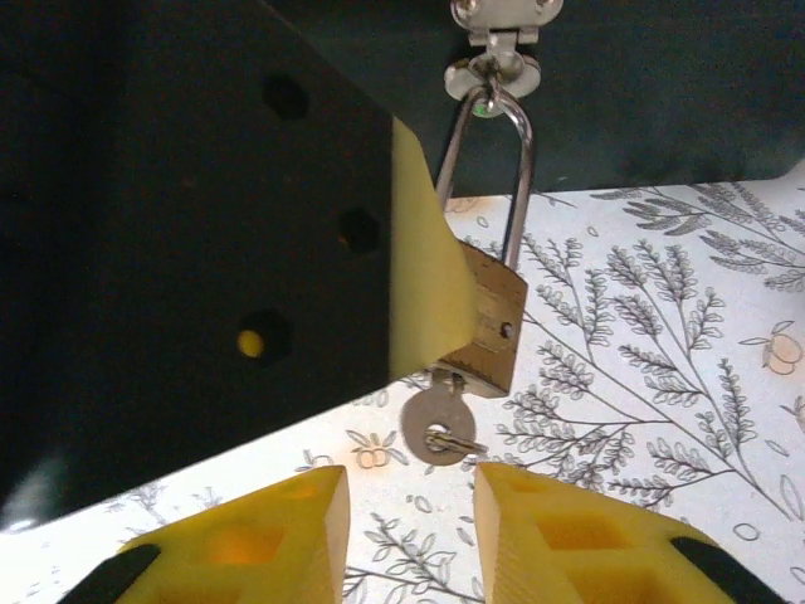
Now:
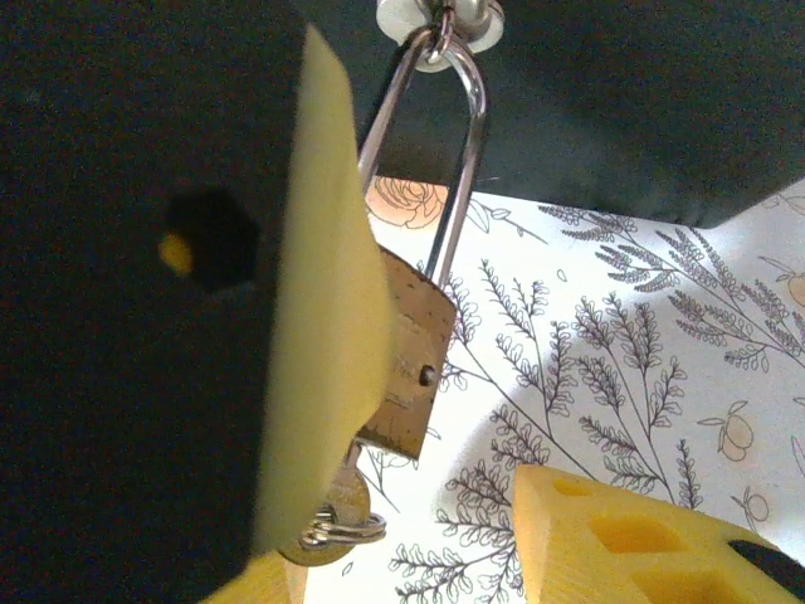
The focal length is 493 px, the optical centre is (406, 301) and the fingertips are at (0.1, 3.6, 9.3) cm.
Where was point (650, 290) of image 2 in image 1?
[681, 233]
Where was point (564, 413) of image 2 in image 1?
[603, 343]
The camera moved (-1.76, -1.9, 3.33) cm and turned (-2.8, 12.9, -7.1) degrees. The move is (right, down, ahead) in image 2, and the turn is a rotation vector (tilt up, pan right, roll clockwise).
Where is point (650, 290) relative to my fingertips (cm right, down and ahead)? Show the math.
In image 1: (681, 233)
Lens distortion: small
With the camera's turn undone = (681, 233) rotated by (2.8, -12.9, 7.1) degrees = (558, 241)
Shift in x = 558 − 650 = -92 px
Pixels from centre = 558 − 406 = 152 px
Depth = (focal length × move right − pixels from centre × move ahead) / shift = (493 × (-1.76) − 152 × 3.33) / (-92) = (-867.68 − 506.16) / (-92) = -1373.84 / (-92) = 14.9 cm
Right of the camera = (x − centre x) × depth / focal length = (650 − 406) × 14.9 / 493 = 7.4 cm
Down from the camera = (y − centre y) × depth / focal length = (290 − 301) × 14.9 / 493 = -0.3 cm
Offset = (right, down, depth) − fingertips = (7.4, -0.3, 14.9) − (0.1, 3.6, 9.3) = (7.3, -3.9, 5.6) cm
If I closed now, would that point be between the fingertips? no
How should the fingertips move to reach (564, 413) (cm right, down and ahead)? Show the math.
In image 1: (603, 343)
Lens distortion: small
With the camera's turn undone = (603, 343) rotated by (2.8, -12.9, 7.1) degrees = (478, 333)
Shift in x = 478 − 564 = -86 px
Pixels from centre = 478 − 406 = 72 px
Depth = (focal length × move right − pixels from centre × move ahead) / shift = (493 × (-1.76) − 72 × 3.33) / (-86) = (-867.68 − 239.76) / (-86) = -1107.44 / (-86) = 12.9 cm
Right of the camera = (x − centre x) × depth / focal length = (564 − 406) × 12.9 / 493 = 4.1 cm
Down from the camera = (y − centre y) × depth / focal length = (413 − 301) × 12.9 / 493 = 2.9 cm
Offset = (right, down, depth) − fingertips = (4.1, 2.9, 12.9) − (0.1, 3.6, 9.3) = (4.0, -0.7, 3.6) cm
If I closed now, would that point be between the fingertips? no
